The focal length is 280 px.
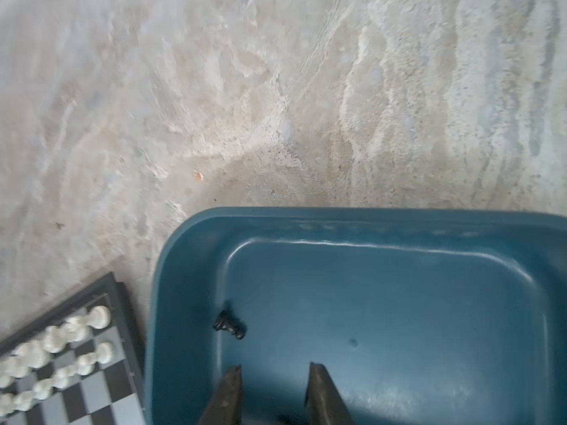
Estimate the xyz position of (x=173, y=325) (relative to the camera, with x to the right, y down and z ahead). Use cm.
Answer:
(-7.7, 7.4, 19.4)

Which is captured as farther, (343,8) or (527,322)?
(343,8)

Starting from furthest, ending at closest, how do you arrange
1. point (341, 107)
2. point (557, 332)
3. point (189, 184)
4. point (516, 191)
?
point (189, 184) > point (341, 107) > point (516, 191) > point (557, 332)

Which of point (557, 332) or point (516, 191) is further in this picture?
point (516, 191)

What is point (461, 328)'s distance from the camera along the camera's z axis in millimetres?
183

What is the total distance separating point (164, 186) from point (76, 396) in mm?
193

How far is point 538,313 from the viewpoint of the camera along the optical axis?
0.17 metres

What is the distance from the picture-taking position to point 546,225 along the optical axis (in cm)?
12.3

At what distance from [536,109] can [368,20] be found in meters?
0.13

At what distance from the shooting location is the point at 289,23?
0.785ft

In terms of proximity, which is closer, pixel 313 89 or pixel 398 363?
pixel 398 363

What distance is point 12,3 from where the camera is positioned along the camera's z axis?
353 mm

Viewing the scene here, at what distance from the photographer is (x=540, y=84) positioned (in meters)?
0.18

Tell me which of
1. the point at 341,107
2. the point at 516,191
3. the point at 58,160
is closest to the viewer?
the point at 516,191

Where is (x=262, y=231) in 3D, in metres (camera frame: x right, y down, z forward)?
(-0.017, 0.015, 0.223)

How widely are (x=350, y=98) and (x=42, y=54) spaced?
0.36 metres

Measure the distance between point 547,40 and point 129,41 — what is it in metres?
0.34

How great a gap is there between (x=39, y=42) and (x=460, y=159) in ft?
1.50

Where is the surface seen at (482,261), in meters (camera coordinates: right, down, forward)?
(0.125, 0.029, 0.182)

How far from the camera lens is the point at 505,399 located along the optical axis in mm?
172

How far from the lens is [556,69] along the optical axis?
0.603ft

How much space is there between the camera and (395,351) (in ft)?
0.63

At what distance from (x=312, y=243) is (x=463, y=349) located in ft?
0.38
